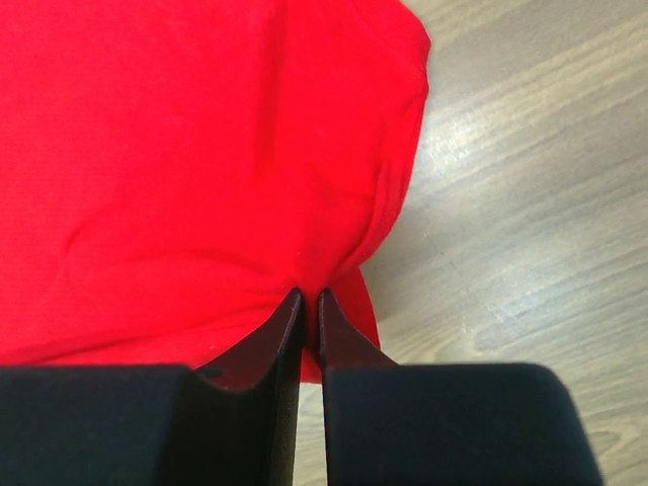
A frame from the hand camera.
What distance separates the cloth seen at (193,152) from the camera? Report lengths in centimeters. 23.6 centimeters
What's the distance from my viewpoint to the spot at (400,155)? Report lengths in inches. 8.4 inches
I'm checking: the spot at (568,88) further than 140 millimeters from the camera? yep
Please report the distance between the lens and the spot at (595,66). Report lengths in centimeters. 20.1 centimeters
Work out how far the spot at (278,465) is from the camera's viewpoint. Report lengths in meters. 0.084 meters
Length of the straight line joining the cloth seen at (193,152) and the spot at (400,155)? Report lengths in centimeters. 12.1 centimeters
